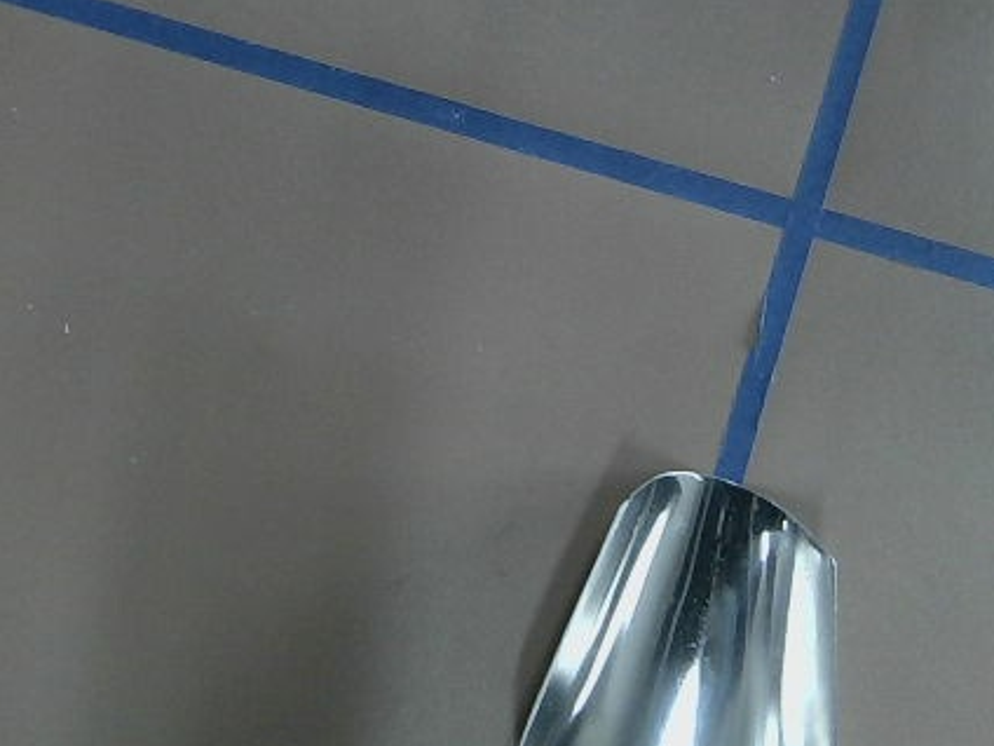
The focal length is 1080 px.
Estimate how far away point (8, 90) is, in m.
0.349
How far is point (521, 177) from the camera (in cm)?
35.2
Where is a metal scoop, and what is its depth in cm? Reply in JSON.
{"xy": [681, 728], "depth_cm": 32.5}
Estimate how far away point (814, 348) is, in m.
0.352
